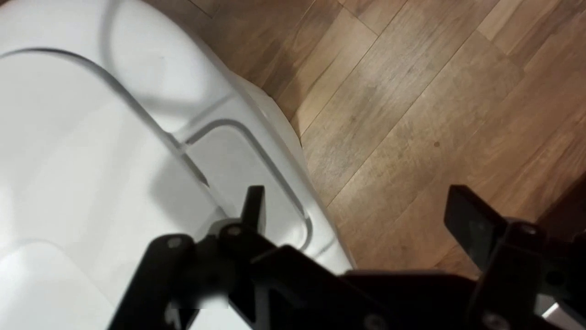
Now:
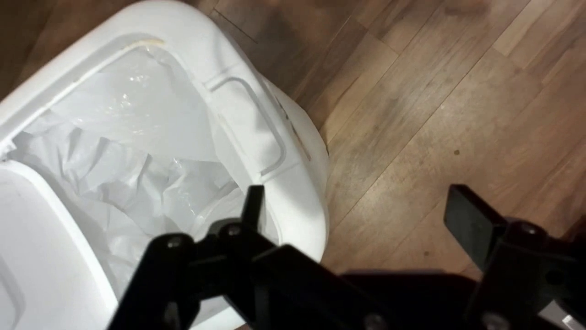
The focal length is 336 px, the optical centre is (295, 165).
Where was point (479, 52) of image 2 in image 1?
[463, 35]
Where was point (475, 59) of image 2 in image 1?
[458, 43]
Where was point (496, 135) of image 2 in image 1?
[477, 126]
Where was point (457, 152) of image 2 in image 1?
[437, 144]
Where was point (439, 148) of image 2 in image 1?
[419, 140]
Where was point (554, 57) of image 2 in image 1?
[536, 43]
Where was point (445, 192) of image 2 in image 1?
[423, 186]
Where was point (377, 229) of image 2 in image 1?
[354, 226]
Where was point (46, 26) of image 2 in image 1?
out of view
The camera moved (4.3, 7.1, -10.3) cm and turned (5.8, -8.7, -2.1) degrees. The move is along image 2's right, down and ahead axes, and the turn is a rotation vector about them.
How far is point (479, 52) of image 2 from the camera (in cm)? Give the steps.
In image 1: (463, 35)
Lens distortion: small
With the camera's turn undone = (463, 35) rotated by (-5.8, 8.7, 2.1) degrees = (530, 70)
Disparity in x = 530 - 479 = 51 px
Pixels from centre = 530 - 295 = 235 px
Depth = (focal length × move right - pixels from centre × move ahead) / disparity = (336 × 4.3 - 235 × (-10.3)) / 51 = (1444.8 - (-2420.5)) / 51 = 3865.3 / 51 = 75.8 cm
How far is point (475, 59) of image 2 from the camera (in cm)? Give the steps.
In image 1: (458, 43)
Lens distortion: small
With the camera's turn undone = (458, 43) rotated by (-5.8, 8.7, 2.1) degrees = (524, 78)
Disparity in x = 524 - 475 = 49 px
Pixels from centre = 524 - 295 = 229 px
Depth = (focal length × move right - pixels from centre × move ahead) / disparity = (336 × 4.3 - 229 × (-10.3)) / 49 = (1444.8 - (-2358.7)) / 49 = 3803.5 / 49 = 77.6 cm
